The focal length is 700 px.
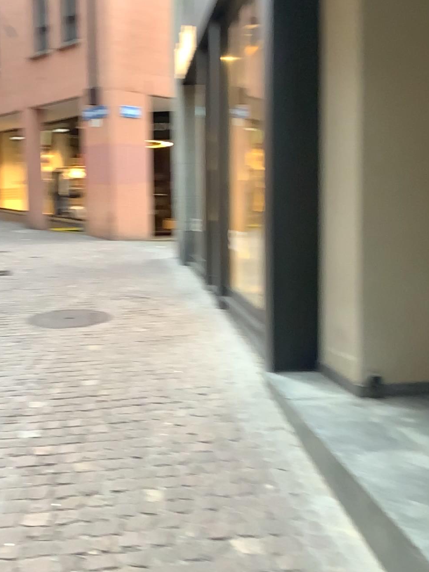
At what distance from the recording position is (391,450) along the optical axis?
9.00 ft

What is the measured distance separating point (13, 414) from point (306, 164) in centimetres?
212

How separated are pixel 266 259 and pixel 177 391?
916mm

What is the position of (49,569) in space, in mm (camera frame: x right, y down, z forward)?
(-533, 912, 2261)

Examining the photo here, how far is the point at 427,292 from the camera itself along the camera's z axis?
3561 millimetres

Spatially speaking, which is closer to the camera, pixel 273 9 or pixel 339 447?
pixel 339 447

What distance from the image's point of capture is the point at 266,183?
403 cm

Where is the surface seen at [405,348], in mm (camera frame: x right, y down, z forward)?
(956, 312, 3567)

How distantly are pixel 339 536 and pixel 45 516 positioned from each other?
106 centimetres

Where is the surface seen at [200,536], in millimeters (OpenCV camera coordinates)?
(-49, 867, 2453)

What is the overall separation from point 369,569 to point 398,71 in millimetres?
2311

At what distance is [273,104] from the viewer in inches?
155

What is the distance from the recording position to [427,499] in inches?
90.5

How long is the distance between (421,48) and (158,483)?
240cm

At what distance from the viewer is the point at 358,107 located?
11.3 ft

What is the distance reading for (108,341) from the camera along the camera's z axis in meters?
4.96

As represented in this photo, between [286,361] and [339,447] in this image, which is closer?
[339,447]

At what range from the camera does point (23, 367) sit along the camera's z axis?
4.41 m

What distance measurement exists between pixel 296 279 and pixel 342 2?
1.50 meters

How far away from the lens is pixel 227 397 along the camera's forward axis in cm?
384
